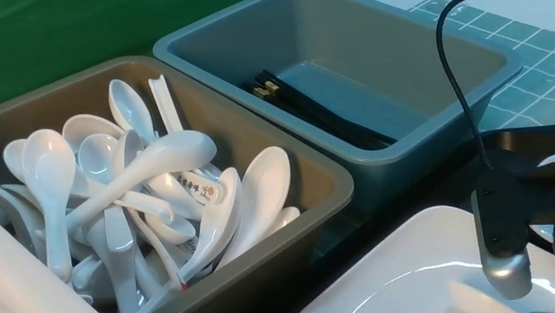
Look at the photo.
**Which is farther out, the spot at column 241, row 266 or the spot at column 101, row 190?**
The spot at column 101, row 190, I'd say.

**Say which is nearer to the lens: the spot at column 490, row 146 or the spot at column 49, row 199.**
I'd say the spot at column 49, row 199.

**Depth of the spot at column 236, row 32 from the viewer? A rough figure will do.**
I'd say 30 inches.

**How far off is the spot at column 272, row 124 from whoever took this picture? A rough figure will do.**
Estimated at 24 inches.

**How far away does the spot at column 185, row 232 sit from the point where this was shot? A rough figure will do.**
It's roughly 21 inches from the lens.

